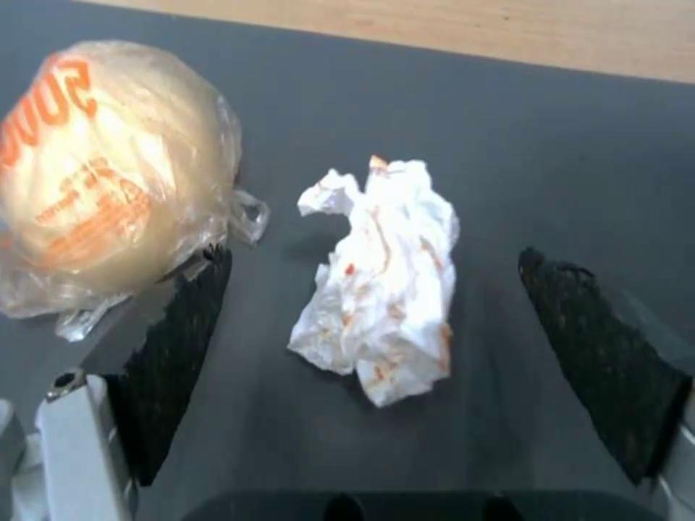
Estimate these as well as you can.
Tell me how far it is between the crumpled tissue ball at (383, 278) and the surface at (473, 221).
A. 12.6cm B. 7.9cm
B
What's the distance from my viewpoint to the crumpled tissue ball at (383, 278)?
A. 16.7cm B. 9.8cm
B
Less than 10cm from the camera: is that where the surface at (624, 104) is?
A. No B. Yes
A
